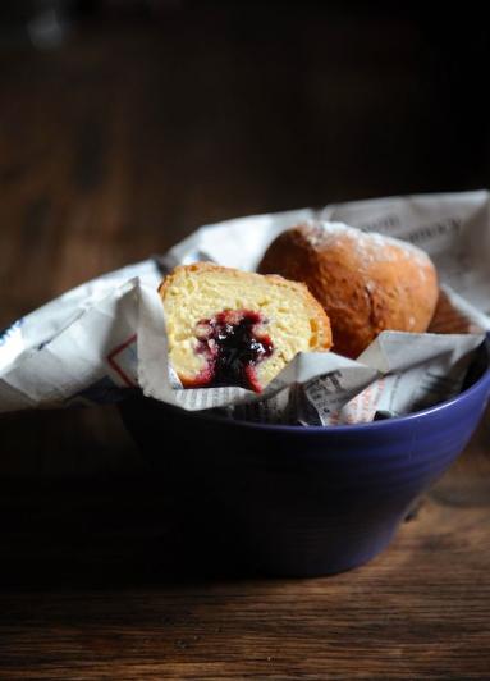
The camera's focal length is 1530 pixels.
### How far is the glossy jam at (232, 348) from the whole brioche bun at (357, 280), in inches? Leave out the unit.
3.1

### How far is point (177, 560) from point (51, 469), in inches? Leave out the unit.
3.7

### How far is point (106, 415) from point (19, 420), in inches? Leave out the unit.
1.7

### 50 in — is the glossy jam at (232, 348) closer than that to the camera? Write 1 for yes and 0 for no.
1

### Quick sanity check: the whole brioche bun at (357, 280) more than 10 in out from the camera? Write 1 for yes and 0 for no.
1

### Quick one: depth of point (51, 469), in inches? Leave out the unit.
28.1

### Need depth of point (106, 415) from the camera. I need it in inches. Leave out the unit.
30.3

### depth of point (19, 420)
I need it in inches. Leave out the unit.
29.8

